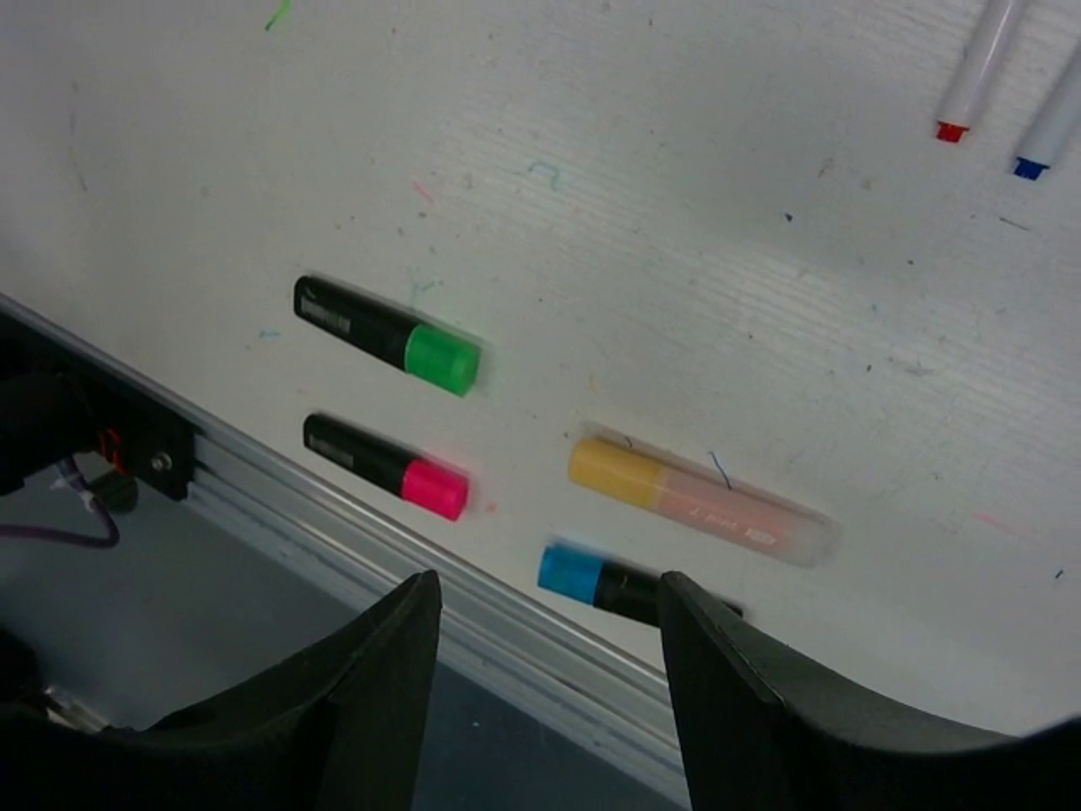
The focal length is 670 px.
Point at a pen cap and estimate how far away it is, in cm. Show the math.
Position in the image: (441, 359)
Opposite edges: (408, 343), (477, 374)
Size in the image = √((477 - 408)² + (374 - 343)²) = 76 px
Actual size ≈ 3.6 cm
Depth = focal length · actual size / size in the image = 670 · 3.6 / 76 = 31.7 cm
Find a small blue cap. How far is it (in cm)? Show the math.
Position in the image: (568, 573)
Opposite edges: (541, 562), (597, 581)
Size in the image = √((597 - 541)² + (581 - 562)²) = 59 px
Actual size ≈ 3.2 cm
Depth = focal length · actual size / size in the image = 670 · 3.2 / 59 = 36.3 cm
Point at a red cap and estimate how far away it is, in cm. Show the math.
Position in the image: (436, 489)
Opposite edges: (404, 475), (466, 502)
Size in the image = √((466 - 404)² + (502 - 475)²) = 68 px
Actual size ≈ 3.7 cm
Depth = focal length · actual size / size in the image = 670 · 3.7 / 68 = 36.5 cm
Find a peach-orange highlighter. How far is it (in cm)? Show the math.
Position in the image: (798, 536)
Opposite edges: (571, 458), (829, 547)
Size in the image = √((829 - 571)² + (547 - 458)²) = 273 px
Actual size ≈ 12.5 cm
Depth = focal length · actual size / size in the image = 670 · 12.5 / 273 = 30.7 cm
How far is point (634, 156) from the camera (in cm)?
25.4
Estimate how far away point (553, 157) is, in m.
0.267
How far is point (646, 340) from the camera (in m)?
0.289
